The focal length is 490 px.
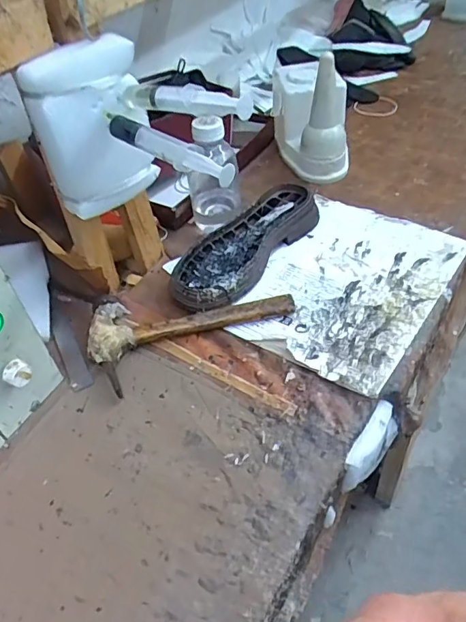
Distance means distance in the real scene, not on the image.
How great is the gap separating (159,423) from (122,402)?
4.8 centimetres

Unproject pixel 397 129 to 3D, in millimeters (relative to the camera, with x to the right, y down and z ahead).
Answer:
(285, -313, 845)

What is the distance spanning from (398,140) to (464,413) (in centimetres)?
72.7

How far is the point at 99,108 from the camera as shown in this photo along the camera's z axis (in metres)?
0.450

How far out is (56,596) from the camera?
1.304 feet

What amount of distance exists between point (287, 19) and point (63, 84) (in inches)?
35.22

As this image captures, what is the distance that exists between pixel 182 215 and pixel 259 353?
28.1cm

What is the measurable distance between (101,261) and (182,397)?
0.642 feet

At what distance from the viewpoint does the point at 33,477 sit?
0.471m

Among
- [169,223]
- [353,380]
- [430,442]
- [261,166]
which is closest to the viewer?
[353,380]

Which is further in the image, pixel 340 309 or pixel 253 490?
pixel 340 309

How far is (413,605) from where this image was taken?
18.2 cm

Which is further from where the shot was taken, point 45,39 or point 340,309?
point 340,309

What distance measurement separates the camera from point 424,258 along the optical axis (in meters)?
0.622

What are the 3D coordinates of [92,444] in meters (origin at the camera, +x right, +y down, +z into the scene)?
(-0.140, 0.134, 0.490)

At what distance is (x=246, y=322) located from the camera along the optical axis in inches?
22.42

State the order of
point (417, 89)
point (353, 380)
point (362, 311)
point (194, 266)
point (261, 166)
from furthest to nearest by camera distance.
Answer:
point (417, 89) → point (261, 166) → point (194, 266) → point (362, 311) → point (353, 380)

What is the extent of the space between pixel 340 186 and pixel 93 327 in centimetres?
42.1

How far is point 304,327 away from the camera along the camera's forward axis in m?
0.561

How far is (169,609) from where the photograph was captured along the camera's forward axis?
0.382m

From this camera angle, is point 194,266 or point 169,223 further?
point 169,223

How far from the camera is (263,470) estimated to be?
17.87 inches

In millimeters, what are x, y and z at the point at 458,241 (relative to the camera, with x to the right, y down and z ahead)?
(292, -91, 634)
